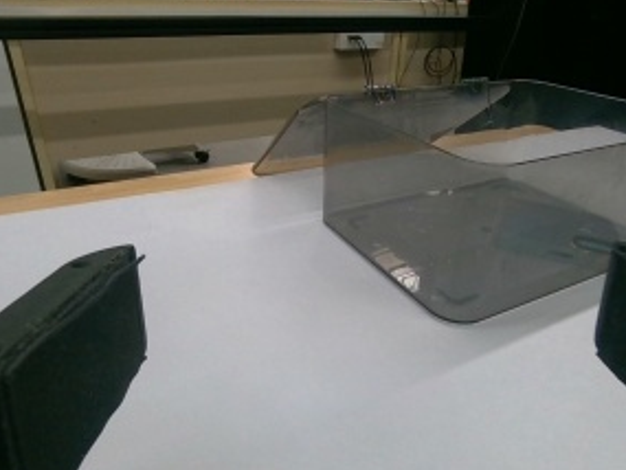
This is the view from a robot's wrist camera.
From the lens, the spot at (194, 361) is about 23.9 centimeters away.
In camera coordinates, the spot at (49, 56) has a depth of 120.1 centimeters.
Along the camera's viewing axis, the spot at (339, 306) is 28.4 centimeters out.
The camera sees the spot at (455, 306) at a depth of 26.7 centimeters.
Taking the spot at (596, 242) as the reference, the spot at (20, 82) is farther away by 89.1 centimeters.
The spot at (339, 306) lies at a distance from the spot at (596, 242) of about 16.9 centimeters.
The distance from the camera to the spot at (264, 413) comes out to 21.2 centimeters.
